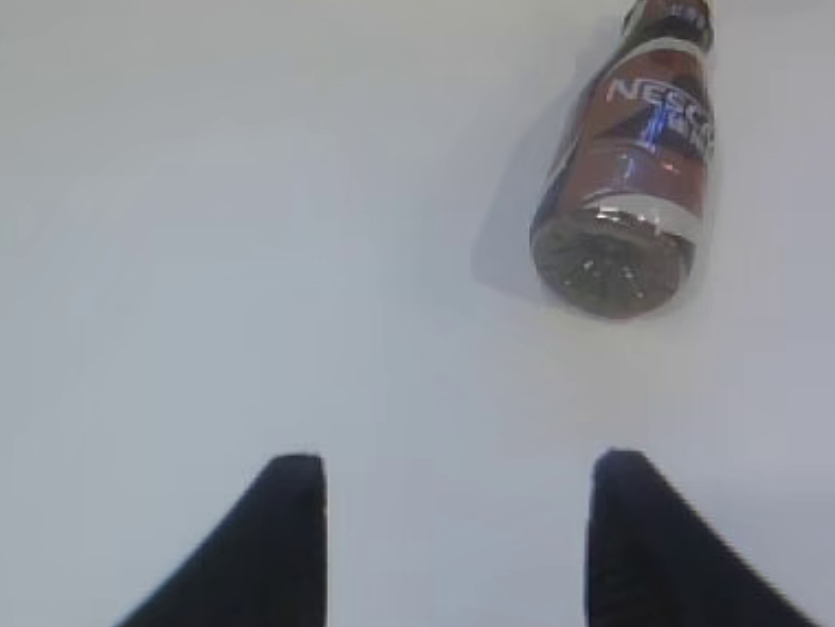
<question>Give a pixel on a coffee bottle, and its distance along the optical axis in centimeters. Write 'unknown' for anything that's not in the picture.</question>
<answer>[631, 155], 37.5cm</answer>
